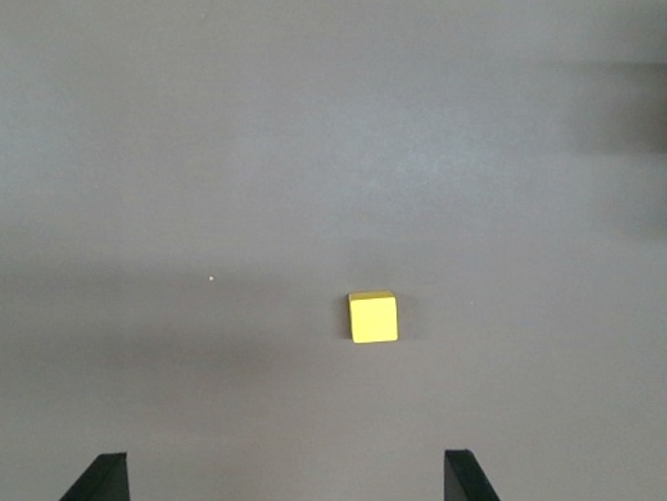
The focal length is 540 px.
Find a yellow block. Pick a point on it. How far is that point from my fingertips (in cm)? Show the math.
Where the fingertips would meet: pixel (287, 461), depth ≈ 16.4 cm
Yellow block: pixel (372, 319), depth ≈ 59.5 cm
Forward = object depth − fingertip depth = 59.5 − 16.4 = 43.1 cm
Right of the fingertips ≈ 6.6 cm
Down from the fingertips ≈ 0.0 cm
Total distance = √(forward² + right² + down²) = √(43.1² + 6.6² + 0.0²) = 43.6 cm
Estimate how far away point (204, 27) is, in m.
0.60
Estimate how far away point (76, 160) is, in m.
0.62
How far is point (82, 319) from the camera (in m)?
0.65
